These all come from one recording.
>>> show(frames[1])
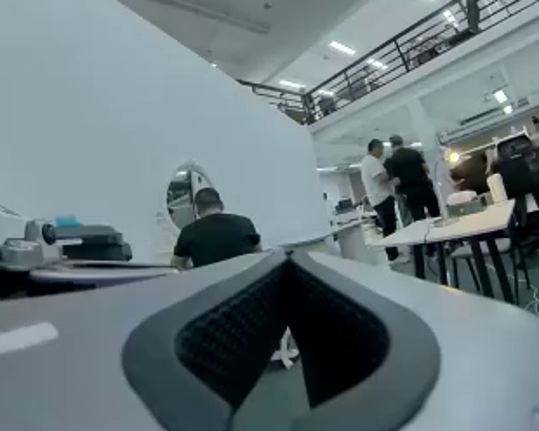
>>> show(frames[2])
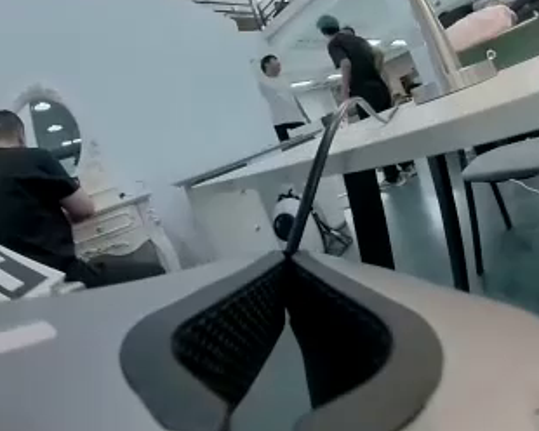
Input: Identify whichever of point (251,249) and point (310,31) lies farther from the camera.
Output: My answer is point (310,31).
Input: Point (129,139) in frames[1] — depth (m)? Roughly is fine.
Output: That's 2.0 meters.
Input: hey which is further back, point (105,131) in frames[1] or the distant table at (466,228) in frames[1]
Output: It's point (105,131) in frames[1].
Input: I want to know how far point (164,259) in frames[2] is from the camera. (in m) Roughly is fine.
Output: About 1.4 meters.
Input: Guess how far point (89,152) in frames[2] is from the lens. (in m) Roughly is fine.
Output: Looks like 1.5 meters.
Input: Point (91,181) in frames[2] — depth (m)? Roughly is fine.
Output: It's about 1.5 meters away.
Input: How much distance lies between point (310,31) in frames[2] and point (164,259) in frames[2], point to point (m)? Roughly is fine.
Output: I get 3.8 meters.
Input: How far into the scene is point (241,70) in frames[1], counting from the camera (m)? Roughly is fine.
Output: About 7.4 meters from the camera.
